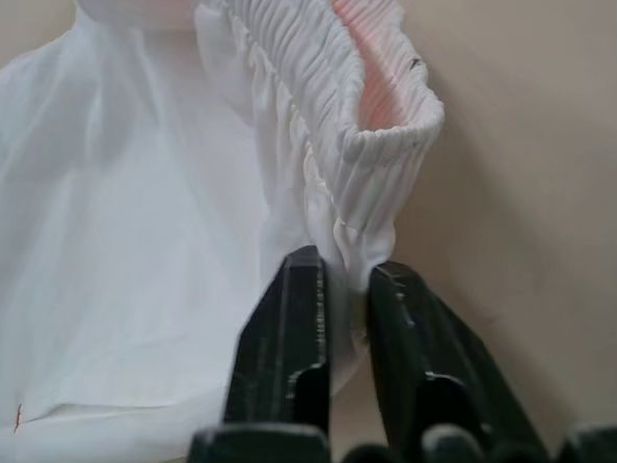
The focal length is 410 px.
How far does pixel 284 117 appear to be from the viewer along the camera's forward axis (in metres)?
0.10

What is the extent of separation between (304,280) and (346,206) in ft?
0.06

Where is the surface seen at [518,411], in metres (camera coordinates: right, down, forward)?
(0.032, 0.027, 0.061)

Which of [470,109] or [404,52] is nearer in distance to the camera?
[404,52]

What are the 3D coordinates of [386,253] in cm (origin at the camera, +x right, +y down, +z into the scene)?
(1.5, 0.4, 8.0)

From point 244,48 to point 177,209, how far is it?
0.08 meters

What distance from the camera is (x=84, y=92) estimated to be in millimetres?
216

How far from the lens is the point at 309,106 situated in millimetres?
93

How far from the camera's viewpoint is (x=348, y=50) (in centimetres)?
8.5

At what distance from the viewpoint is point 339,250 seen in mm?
83

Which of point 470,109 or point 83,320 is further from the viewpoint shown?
point 83,320

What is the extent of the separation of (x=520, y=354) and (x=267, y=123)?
92 mm

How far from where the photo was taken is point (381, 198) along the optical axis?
79 mm

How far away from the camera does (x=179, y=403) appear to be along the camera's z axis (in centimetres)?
14.2

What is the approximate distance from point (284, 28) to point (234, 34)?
32 mm

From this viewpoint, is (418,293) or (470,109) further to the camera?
(470,109)

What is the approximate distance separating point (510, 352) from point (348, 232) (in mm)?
61

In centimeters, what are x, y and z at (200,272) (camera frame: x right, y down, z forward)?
(-4.2, 1.6, 15.9)

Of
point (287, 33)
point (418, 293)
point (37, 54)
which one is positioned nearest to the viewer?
point (418, 293)

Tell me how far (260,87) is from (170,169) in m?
0.09

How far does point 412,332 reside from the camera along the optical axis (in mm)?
66

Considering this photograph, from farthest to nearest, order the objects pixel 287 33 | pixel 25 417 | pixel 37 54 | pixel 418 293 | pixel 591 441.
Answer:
pixel 37 54 → pixel 25 417 → pixel 287 33 → pixel 418 293 → pixel 591 441

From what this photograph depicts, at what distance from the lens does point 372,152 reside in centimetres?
7.2
